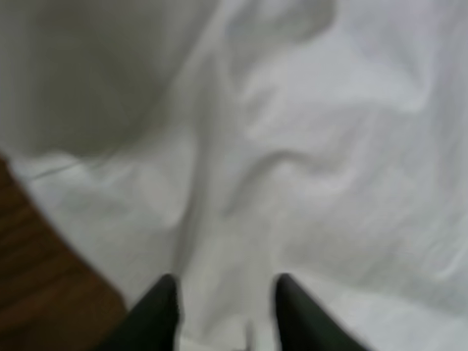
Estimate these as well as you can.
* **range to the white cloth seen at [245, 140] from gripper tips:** 10cm.
